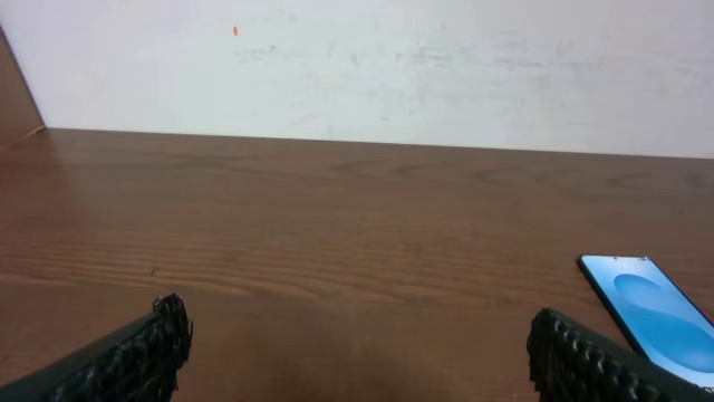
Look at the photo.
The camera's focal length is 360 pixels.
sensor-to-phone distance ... 29.4 cm
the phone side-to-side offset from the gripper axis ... right by 25.3 cm
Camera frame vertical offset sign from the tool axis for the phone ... down
